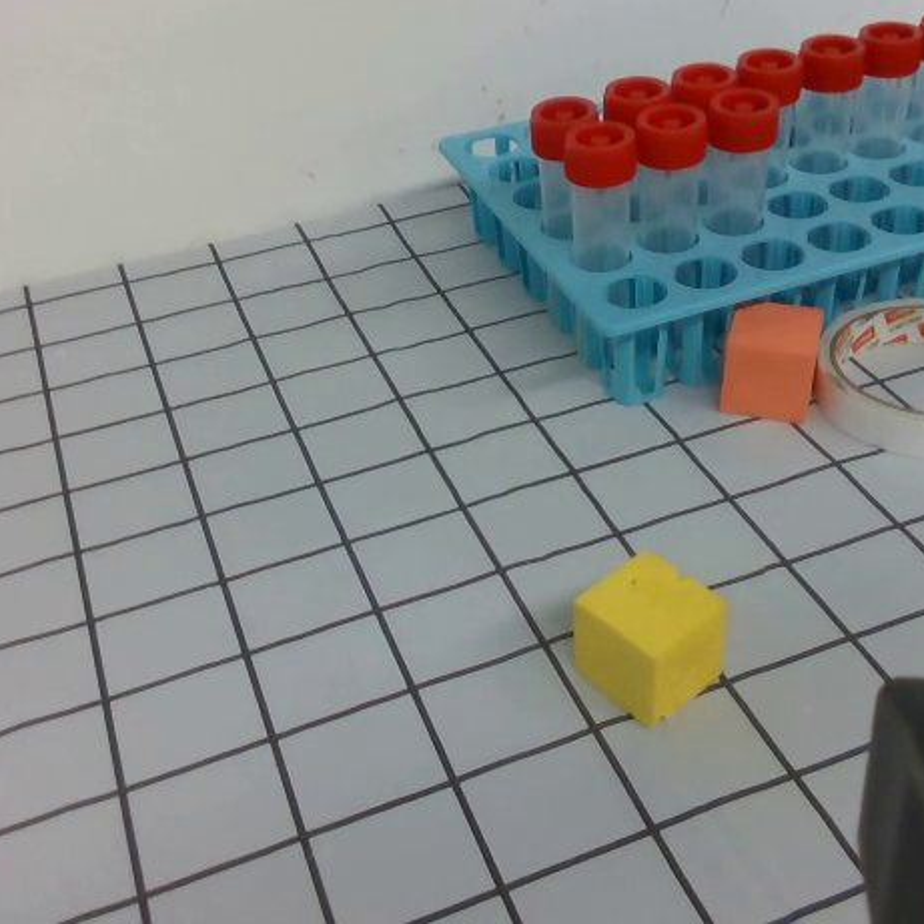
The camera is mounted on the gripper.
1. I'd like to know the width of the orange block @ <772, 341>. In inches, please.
1.4 in.
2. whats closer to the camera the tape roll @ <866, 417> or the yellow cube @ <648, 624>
The yellow cube.
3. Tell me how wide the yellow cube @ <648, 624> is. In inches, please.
2.0 in.
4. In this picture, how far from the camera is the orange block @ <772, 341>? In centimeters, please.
49.7 cm.
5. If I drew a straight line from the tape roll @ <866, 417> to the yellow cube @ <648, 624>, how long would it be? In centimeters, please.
17.1 cm.
